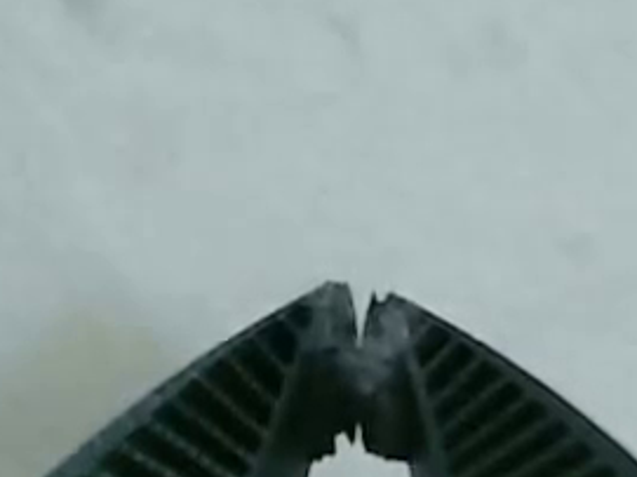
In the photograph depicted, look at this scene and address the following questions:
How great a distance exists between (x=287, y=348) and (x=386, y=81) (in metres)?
0.106

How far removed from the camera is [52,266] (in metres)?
0.211

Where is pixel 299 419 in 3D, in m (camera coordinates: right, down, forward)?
(-0.002, 0.020, 0.123)

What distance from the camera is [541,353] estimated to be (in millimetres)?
219

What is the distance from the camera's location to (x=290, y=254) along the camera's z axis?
0.216m

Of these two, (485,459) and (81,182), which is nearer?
(485,459)

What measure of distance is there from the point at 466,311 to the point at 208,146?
0.205 feet

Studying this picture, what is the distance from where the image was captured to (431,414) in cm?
11.3

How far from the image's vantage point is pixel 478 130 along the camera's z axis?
22.5 cm

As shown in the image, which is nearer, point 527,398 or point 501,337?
point 527,398

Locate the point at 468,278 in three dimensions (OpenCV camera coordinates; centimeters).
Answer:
(3.1, 0.8, 21.9)

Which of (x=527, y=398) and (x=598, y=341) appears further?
(x=598, y=341)

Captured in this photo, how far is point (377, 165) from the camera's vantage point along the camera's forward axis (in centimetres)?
22.1

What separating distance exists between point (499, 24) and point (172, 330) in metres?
0.095

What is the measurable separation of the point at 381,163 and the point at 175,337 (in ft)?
0.179

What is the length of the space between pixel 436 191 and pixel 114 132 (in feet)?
0.218

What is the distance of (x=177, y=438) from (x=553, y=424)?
0.038m

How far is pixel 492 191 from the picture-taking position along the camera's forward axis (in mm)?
223

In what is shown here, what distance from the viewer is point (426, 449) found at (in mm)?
111

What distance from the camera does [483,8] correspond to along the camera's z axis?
23.0cm

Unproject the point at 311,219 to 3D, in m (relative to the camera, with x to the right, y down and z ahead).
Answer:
(-0.001, -0.004, 0.218)
